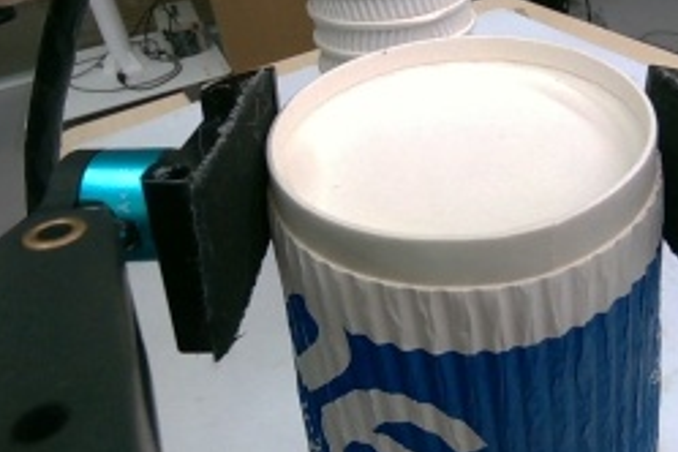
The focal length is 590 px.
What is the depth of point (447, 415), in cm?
8.0
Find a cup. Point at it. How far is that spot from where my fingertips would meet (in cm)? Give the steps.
Where the fingertips would meet: pixel (461, 175), depth ≈ 11.2 cm
Cup: pixel (466, 178), depth ≈ 8.7 cm
Ahead = object depth − fingertip depth = 8.7 − 11.2 = -2.5 cm
Right of the fingertips ≈ -0.1 cm
Down from the fingertips ≈ -0.1 cm
Straight-line distance = √(ahead² + right² + down²) = √((-2.5)² + (-0.1)² + (-0.1)²) = 2.5 cm
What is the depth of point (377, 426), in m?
0.09
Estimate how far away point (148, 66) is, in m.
2.17
